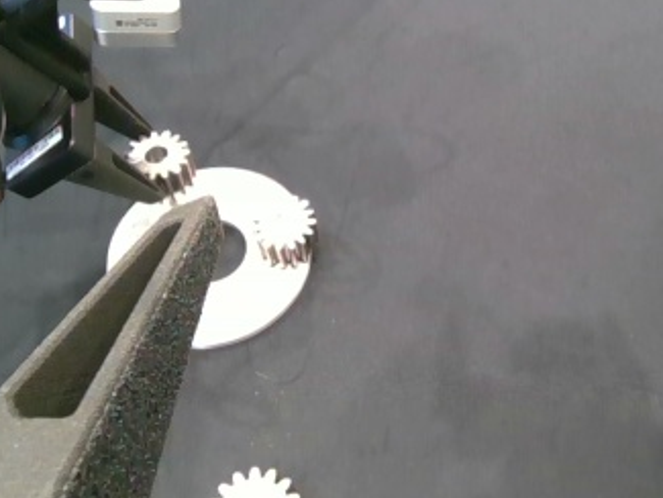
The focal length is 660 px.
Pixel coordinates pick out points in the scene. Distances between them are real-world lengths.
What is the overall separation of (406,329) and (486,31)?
0.289 meters

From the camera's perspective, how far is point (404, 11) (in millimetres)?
585

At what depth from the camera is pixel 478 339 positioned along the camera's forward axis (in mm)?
430

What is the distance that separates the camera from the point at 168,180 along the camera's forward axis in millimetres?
456

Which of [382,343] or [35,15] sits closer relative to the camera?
[35,15]

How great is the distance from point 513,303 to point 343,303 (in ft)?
0.377

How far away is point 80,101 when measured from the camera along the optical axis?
0.383m

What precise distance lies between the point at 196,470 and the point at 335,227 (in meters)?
0.184

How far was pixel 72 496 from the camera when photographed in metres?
0.074

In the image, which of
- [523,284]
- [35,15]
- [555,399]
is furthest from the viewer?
[523,284]

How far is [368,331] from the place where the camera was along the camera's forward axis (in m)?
0.438

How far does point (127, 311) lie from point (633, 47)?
0.562 meters

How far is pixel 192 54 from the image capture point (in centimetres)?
57.3

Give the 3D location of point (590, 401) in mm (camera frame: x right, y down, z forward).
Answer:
(165, 97, 405)

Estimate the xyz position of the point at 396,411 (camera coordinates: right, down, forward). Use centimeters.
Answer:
(4.2, 10.1, 41.2)

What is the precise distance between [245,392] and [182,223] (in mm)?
321

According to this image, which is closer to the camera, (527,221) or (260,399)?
(260,399)

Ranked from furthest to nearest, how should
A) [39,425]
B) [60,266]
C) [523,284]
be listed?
1. [60,266]
2. [523,284]
3. [39,425]

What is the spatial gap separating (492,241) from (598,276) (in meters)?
0.078

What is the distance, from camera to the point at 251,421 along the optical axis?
416 millimetres

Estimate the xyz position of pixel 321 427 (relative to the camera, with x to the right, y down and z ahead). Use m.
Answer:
(-0.005, 0.110, 0.411)

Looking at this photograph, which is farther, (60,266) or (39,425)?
(60,266)

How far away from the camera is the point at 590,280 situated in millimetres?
445
